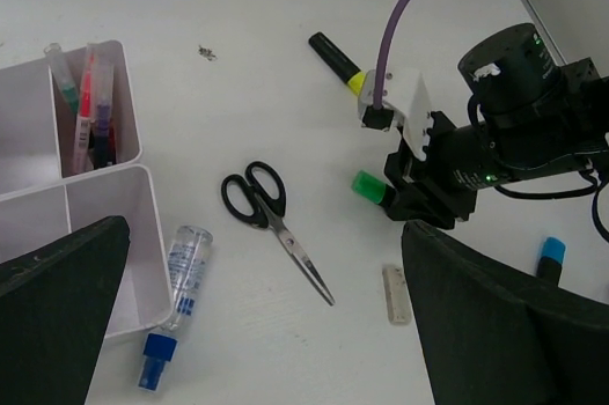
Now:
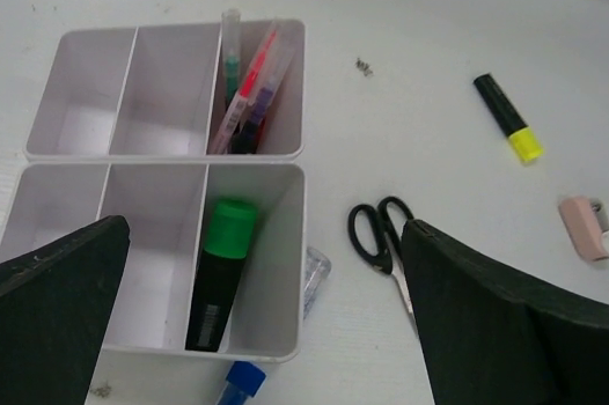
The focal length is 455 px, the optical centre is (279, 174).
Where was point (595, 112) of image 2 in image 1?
[417, 43]
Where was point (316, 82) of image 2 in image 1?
[165, 78]
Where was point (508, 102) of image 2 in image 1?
[340, 53]
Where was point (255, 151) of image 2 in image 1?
[112, 157]
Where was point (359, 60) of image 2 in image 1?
[201, 47]
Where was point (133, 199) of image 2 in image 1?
[12, 230]
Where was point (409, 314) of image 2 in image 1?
[292, 256]
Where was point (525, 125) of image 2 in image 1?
[358, 69]
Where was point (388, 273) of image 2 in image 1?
[265, 227]
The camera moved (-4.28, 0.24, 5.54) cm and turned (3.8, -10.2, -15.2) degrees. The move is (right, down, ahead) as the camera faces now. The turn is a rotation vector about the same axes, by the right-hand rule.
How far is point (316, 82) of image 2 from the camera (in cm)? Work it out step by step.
Match in image 1: (165, 78)
Lens distortion: small
With the camera's turn undone = (165, 78) rotated by (-3.8, 10.2, 15.2) degrees = (272, 96)
Disparity in x = 272 - 316 = -44 px
Pixels from centre = 272 - 279 = -7 px
Depth = (focal length * move right - pixels from centre * move ahead) / disparity = (455 * (-4.28) - (-7) * 5.54) / (-44) = (-1947.4 - (-38.78)) / (-44) = -1908.62 / (-44) = 43.4 cm
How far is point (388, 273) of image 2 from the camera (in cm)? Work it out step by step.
Match in image 1: (265, 227)
Lens distortion: small
With the camera's turn undone = (265, 227) rotated by (-3.8, 10.2, 15.2) degrees = (328, 263)
Disparity in x = 328 - 388 = -60 px
Pixels from centre = 328 - 279 = 49 px
Depth = (focal length * move right - pixels from centre * move ahead) / disparity = (455 * (-4.28) - 49 * 5.54) / (-60) = (-1947.4 - 271.46) / (-60) = -2218.86 / (-60) = 37.0 cm
